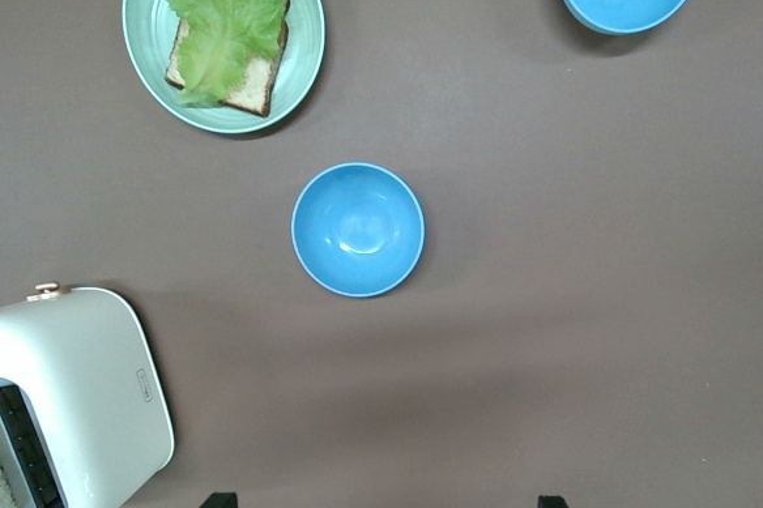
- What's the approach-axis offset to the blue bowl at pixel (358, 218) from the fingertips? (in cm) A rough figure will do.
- approximately 40 centimeters
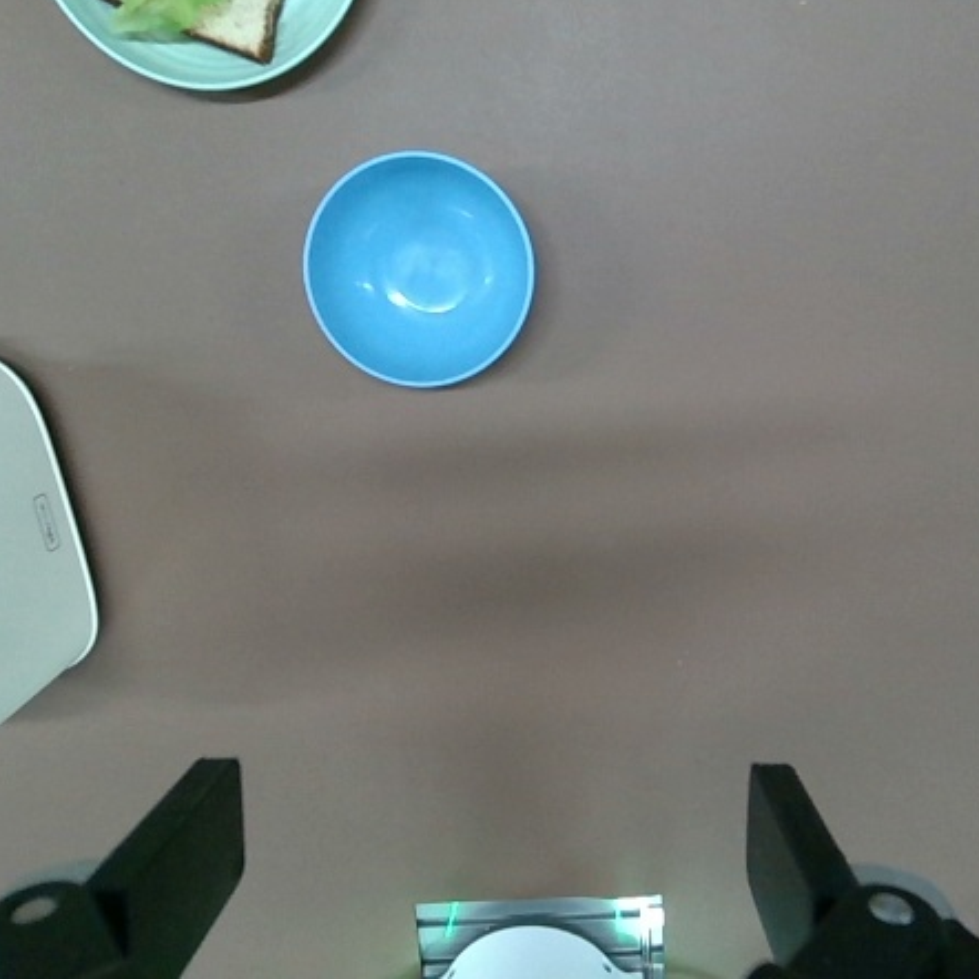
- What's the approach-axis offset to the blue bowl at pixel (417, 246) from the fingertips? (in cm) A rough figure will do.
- approximately 38 centimeters
